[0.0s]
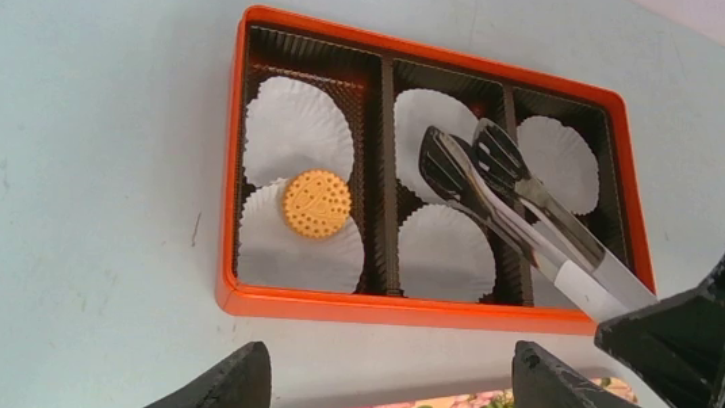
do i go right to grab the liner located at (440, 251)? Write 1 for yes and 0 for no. 1
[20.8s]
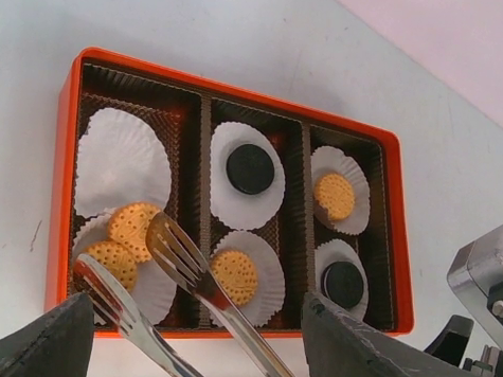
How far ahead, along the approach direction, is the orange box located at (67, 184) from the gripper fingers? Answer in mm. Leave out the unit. 157
